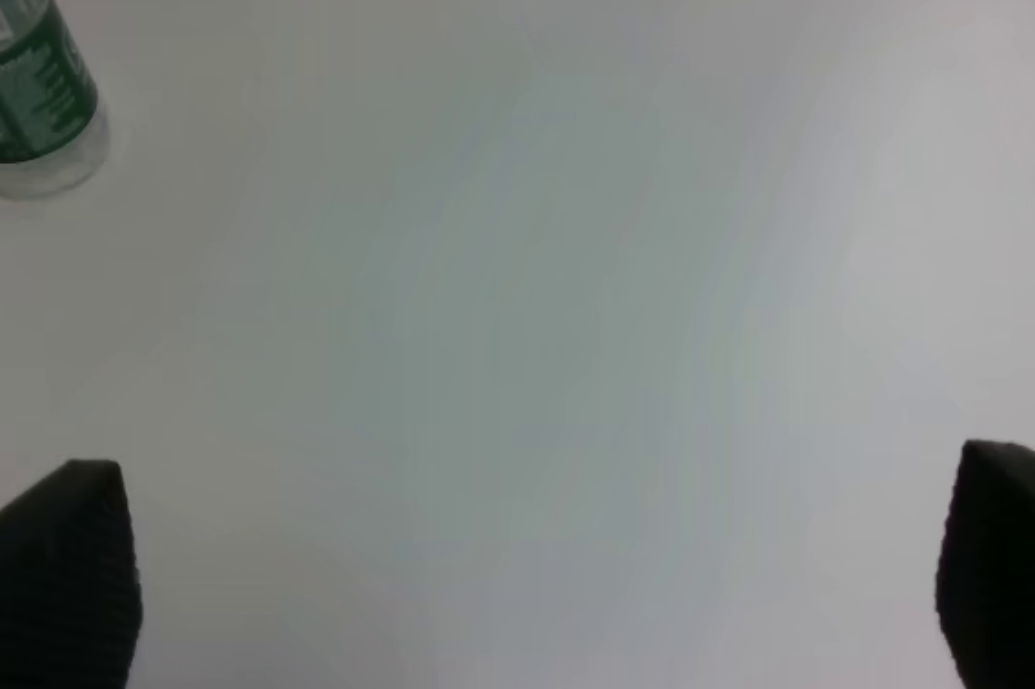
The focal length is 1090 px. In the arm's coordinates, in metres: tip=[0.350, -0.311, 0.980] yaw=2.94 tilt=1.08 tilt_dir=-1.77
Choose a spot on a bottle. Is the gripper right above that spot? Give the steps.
Bottle: pixel (11, 88)
Spot straight below the gripper: below the picture
Gap right in the picture ≈ -0.178 m
Gap up in the picture ≈ 0.246 m
Picture right, in the arm's axes = (cos(yaw), sin(yaw)) = (cos(2.94), sin(2.94)) = (-0.980, 0.200)
Picture up, in the arm's axes = (-sin(yaw), cos(yaw)) = (-0.200, -0.980)
Move = gap right × picture right + gap up × picture up = -0.178 × (-0.980, 0.200) + 0.246 × (-0.200, -0.980) = (0.125, -0.277) m
Target = tip + move = (0.350, -0.311) + (0.125, -0.277) = (0.475, -0.588) m
Distance to move = √(0.125² + (-0.277)²) = 0.304 m
Lined up (within 0.02 m)? 0.304 ≥ 0.02, so no
